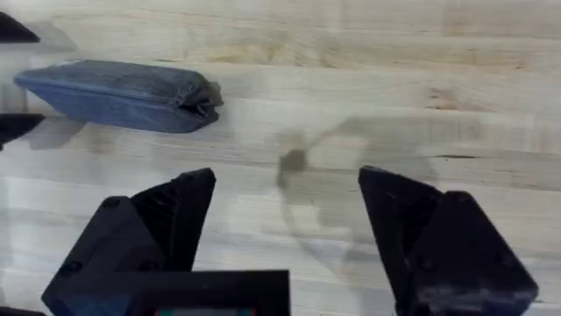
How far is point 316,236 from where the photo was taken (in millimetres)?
423

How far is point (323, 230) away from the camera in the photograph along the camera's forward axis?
42.2 centimetres

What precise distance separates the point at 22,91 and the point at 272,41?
37.8 centimetres

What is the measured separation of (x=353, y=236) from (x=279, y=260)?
104 mm

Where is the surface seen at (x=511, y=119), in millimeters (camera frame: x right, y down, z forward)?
(279, -41, 392)

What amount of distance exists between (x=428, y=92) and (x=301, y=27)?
0.18 meters

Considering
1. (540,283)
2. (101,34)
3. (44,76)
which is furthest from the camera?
(101,34)

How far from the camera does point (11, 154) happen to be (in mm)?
475

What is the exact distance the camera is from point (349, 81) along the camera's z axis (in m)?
0.41

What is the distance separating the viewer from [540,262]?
0.39 metres

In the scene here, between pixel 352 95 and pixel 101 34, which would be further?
pixel 101 34

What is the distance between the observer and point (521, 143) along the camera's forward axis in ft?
1.28

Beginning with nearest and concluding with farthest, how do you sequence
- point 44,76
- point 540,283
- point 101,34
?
1. point 44,76
2. point 540,283
3. point 101,34

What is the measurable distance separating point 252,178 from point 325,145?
0.351ft

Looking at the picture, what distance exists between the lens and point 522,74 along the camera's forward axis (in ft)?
1.28

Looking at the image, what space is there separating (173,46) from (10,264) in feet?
1.33

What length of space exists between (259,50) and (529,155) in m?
0.36

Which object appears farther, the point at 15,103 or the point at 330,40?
the point at 15,103

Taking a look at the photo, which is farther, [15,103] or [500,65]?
[15,103]

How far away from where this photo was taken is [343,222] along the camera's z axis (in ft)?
1.37

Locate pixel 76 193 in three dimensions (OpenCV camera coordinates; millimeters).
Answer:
(-301, 58, 463)

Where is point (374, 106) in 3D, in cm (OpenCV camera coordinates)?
(11.6, -6.0, 41.1)

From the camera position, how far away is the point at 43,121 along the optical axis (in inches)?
18.44
